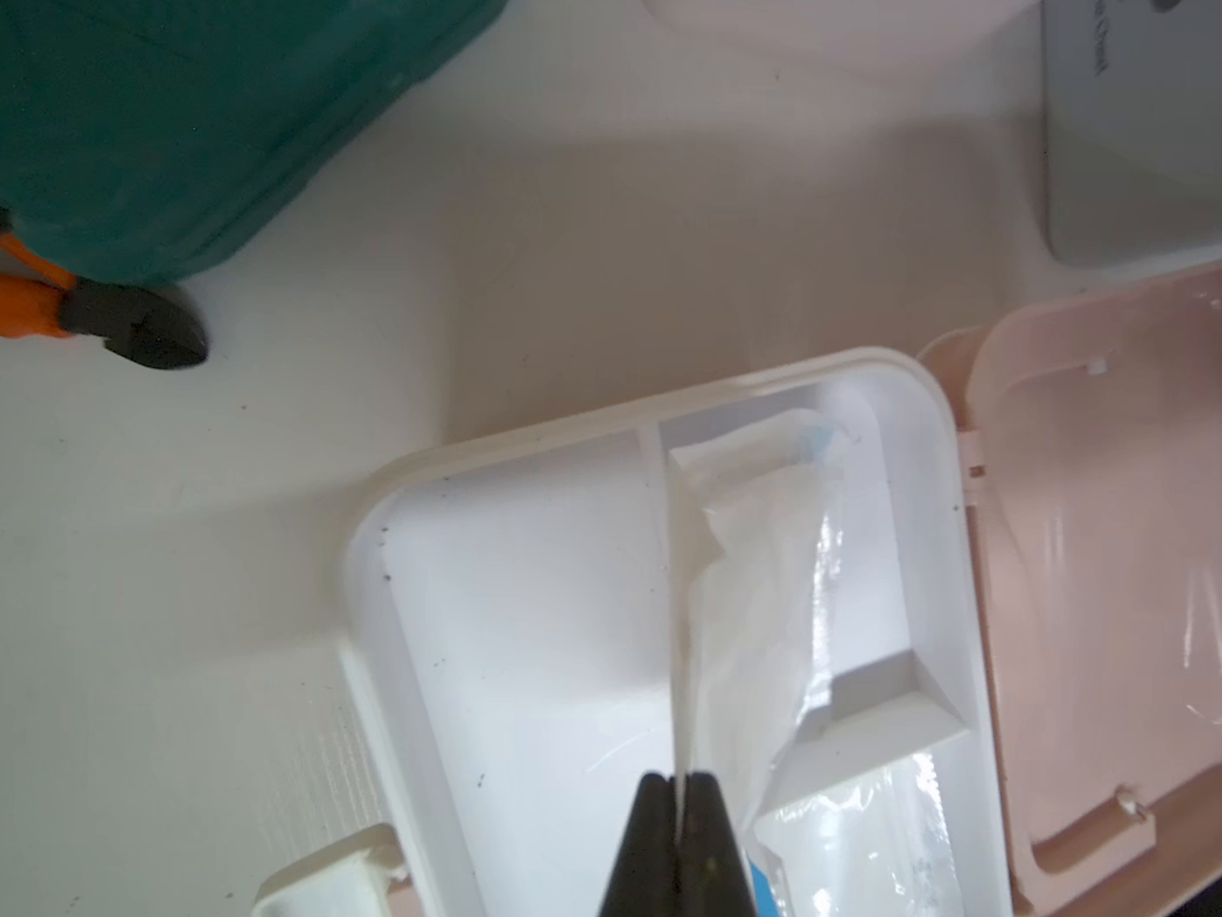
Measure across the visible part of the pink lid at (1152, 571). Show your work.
True span ≈ 21.8 cm
Endpoints: (1106, 293), (1204, 885)
Span in pixels = √((1204 - 1106)² + (885 - 293)²) = 600 px
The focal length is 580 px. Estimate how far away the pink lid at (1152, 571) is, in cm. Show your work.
Depth = focal length · true span / span in pixels = 580 · 21.8 / 600 = 21.1 cm
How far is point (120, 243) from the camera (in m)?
0.174
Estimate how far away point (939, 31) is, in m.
0.230
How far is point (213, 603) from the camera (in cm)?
23.1
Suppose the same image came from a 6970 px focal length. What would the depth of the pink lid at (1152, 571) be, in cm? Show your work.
Depth = focal length · true span / span in pixels = 6970 · 21.8 / 600 = 253.2 cm
